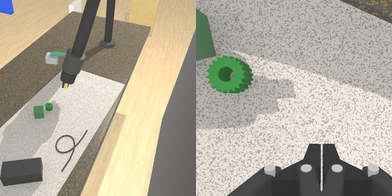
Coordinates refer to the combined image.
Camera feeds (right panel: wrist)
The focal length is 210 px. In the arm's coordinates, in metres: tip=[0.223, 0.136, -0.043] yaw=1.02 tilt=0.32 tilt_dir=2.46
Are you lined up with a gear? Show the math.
Gear: at (224, 73)
Spot straight below the gripper: (318, 136)
Offset right in the picture ≈ -0.070 m
Offset up in the picture ≈ 0.050 m
Picture right, in the arm's axes = (cos(yaw), sin(yaw)) = (cos(1.02), sin(1.02)) = (0.523, 0.852)
Picture up, in the arm's axes = (-sin(yaw), cos(yaw)) = (-0.852, 0.523)
Move = offset right × picture right + offset up × picture up = -0.070 × (0.523, 0.852) + 0.050 × (-0.852, 0.523) = (-0.079, -0.033) m
Goal = tip + move = (0.223, 0.136) + (-0.079, -0.033) = (0.144, 0.103) m
Length of the move = √((-0.079)² + (-0.033)²) = 0.086 m
Lined up (within 0.02 m)? 0.086 ≥ 0.02, so no
